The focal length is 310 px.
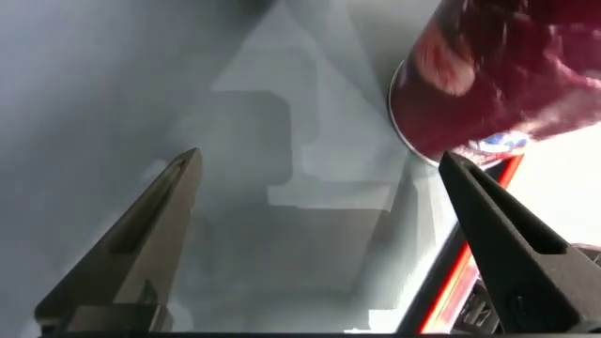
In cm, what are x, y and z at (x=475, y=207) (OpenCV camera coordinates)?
(5.7, 1.1, 10.2)

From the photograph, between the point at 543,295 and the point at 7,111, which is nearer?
the point at 543,295

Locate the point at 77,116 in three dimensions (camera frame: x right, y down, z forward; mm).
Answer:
(-120, -31, 161)

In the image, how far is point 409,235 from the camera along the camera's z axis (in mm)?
146

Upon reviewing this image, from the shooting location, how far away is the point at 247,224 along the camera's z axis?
147 mm

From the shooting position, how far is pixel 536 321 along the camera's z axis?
0.075 m

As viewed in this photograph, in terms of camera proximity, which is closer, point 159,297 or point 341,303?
point 159,297

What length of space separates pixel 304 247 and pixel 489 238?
3.02 inches

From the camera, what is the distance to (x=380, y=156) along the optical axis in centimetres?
15.2

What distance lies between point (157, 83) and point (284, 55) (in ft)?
0.228

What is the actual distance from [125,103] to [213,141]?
0.176 ft

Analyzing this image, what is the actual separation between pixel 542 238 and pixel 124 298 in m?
0.109

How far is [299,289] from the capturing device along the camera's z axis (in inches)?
5.51

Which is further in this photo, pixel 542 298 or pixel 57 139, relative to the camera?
pixel 57 139

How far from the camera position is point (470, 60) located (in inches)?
3.78

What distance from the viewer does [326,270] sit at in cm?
14.2

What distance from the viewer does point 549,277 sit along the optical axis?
72 millimetres

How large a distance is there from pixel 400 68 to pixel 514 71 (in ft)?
0.218

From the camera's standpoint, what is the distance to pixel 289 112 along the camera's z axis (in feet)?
0.518

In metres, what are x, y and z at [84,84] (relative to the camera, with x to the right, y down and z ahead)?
(-0.119, -0.049, 0.165)

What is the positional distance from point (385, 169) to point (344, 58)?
63 mm
